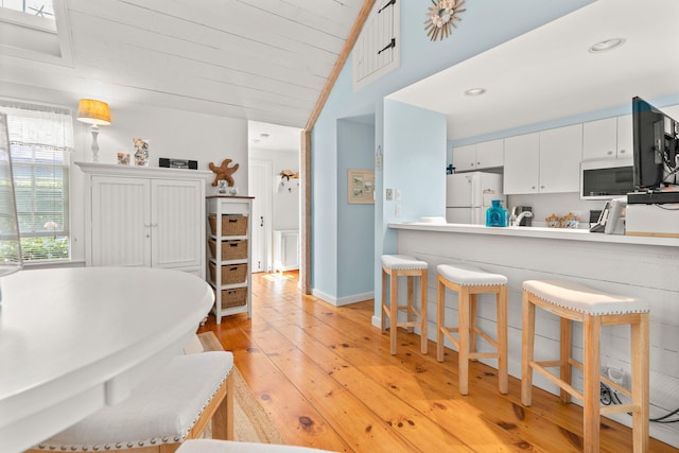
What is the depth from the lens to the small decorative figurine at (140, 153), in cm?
309.4
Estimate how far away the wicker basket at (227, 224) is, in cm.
326.0
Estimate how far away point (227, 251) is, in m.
3.275
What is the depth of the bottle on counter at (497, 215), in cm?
225.4
